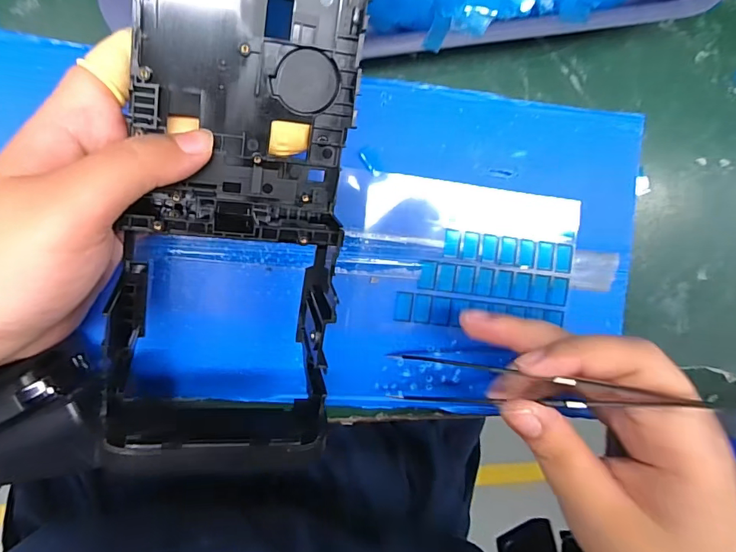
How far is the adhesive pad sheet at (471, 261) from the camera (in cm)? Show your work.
Endpoints: (363, 230), (578, 230)
Real size ≈ 10.1 cm
Size in the image = 578 - 363 = 215 px
Focal length ≈ 460 px
Depth = focal length × real size / size in the image = 460 × 10.1 / 215 = 21.6 cm
